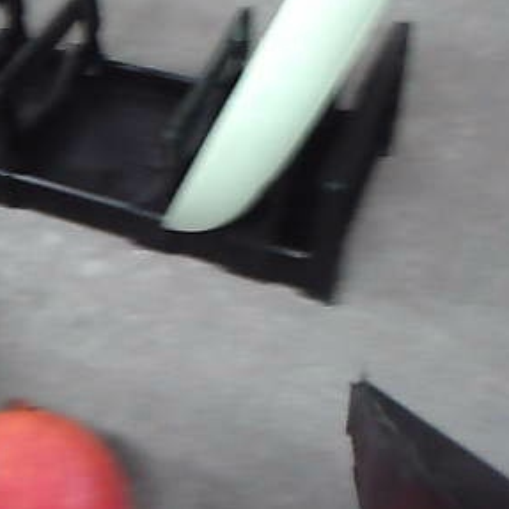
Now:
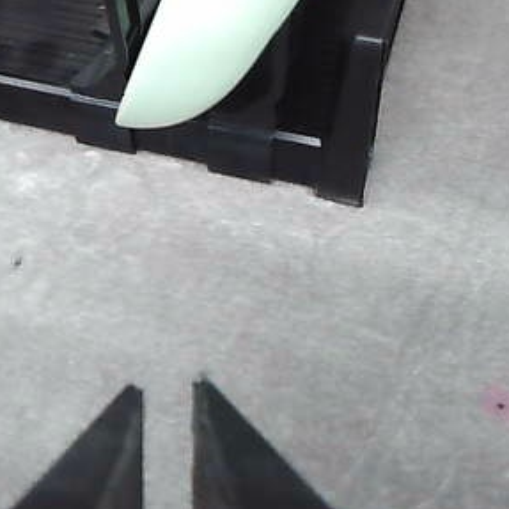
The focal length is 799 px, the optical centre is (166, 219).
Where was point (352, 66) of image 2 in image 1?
[325, 204]
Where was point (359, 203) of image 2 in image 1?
[329, 302]
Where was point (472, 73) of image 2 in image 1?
[419, 221]
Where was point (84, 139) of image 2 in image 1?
[135, 241]
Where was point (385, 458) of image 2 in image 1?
[334, 477]
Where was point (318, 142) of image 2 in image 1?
[302, 256]
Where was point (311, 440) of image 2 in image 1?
[282, 461]
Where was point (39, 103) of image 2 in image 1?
[106, 213]
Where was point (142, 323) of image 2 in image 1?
[167, 372]
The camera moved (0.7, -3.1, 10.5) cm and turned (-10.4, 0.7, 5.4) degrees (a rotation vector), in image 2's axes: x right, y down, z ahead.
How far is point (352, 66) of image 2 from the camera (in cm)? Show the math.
Match in image 1: (325, 204)
Lens distortion: small
With the camera's turn undone = (325, 204) rotated by (10.4, -0.7, -5.4) degrees = (309, 42)
Disparity in x = 309 - 352 = -43 px
Pixels from centre = 309 - 166 = 143 px
Depth = (focal length · move right - pixels from centre · move ahead) / disparity = (799 · 0.7 - 143 · 10.5) / (-43) = (559.3 - 1501.5) / (-43) = -942.2 / (-43) = 21.9 cm
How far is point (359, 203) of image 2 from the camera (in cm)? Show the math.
Match in image 1: (329, 302)
Lens distortion: small
With the camera's turn undone = (329, 302) rotated by (10.4, -0.7, -5.4) degrees = (319, 142)
Disparity in y = 142 - 203 = -61 px
Pixels from centre = 142 - 219 = -77 px
Depth = (focal length · move down - pixels from centre · move ahead) / disparity = (799 · (-3.1) - (-77) · 10.5) / (-61) = (-2476.9 - (-808.5)) / (-61) = -1668.4 / (-61) = 27.4 cm
